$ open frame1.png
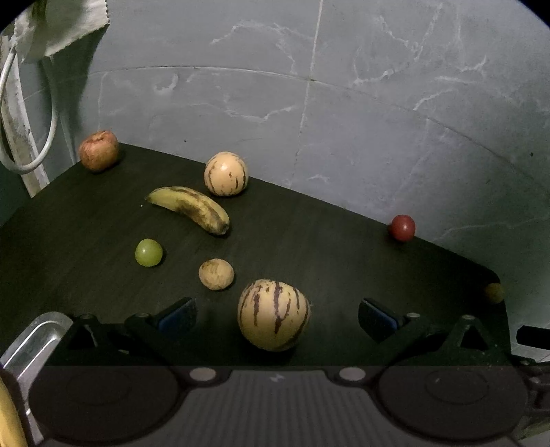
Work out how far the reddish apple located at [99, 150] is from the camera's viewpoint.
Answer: About 28.7 cm.
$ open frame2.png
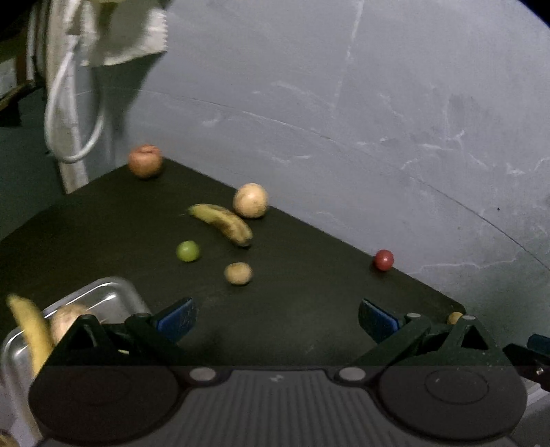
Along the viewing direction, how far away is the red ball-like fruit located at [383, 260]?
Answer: About 35.3 cm.
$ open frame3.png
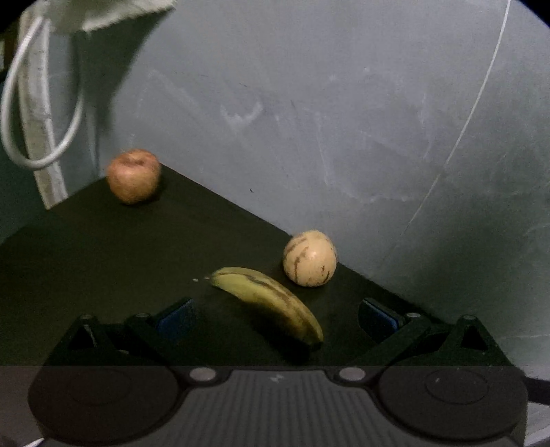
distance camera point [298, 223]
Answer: About 28.9 cm.
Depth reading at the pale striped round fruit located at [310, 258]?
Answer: About 22.1 cm.
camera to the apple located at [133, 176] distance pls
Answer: About 23.8 cm.
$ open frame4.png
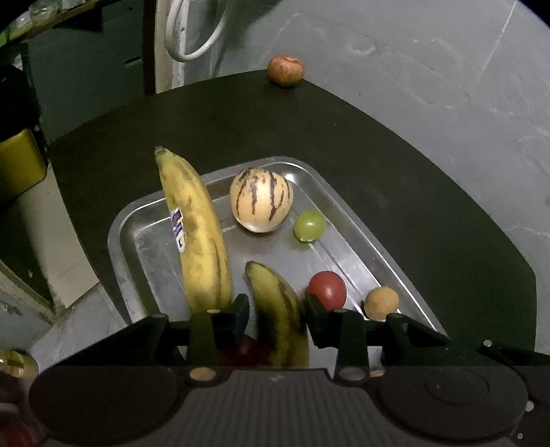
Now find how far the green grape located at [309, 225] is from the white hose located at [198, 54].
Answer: About 53.4 cm.
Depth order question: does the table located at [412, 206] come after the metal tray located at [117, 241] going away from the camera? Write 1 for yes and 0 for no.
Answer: 1
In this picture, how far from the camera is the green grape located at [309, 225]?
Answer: About 21.1 cm.
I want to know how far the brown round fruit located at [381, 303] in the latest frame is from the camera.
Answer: About 17.9 cm.
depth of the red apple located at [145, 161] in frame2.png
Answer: About 39.0 cm.
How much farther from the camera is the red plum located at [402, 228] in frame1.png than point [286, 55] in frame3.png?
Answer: 8.1 cm.
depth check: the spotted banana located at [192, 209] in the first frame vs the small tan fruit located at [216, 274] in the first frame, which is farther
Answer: The spotted banana.
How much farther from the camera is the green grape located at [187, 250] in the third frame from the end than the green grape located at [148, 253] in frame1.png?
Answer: 8.9 cm.
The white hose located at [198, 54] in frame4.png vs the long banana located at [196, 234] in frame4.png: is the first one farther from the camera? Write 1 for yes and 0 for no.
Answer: 1
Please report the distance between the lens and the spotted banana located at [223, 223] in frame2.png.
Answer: About 34.0 cm.
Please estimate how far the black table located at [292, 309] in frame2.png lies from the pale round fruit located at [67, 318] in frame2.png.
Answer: About 24.4 cm.
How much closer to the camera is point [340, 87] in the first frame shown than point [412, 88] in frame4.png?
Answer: 11.6 cm.
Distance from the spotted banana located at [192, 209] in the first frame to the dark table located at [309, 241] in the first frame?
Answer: About 12.6 cm.
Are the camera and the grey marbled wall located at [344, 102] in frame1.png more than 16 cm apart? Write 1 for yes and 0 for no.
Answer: 1
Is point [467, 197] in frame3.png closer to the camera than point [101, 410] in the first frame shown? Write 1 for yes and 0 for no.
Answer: 0
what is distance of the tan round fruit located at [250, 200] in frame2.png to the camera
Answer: About 36.8 cm.
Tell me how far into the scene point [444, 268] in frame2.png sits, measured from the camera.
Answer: About 34.1 cm.
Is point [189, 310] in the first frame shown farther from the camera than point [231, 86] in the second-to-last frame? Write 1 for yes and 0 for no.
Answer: 0
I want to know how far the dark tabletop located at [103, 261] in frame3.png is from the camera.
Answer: About 20.6 cm.
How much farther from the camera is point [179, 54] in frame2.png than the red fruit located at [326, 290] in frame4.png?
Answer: 17.0 cm.
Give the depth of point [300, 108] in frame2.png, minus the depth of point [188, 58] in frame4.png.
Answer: -12.1 cm.
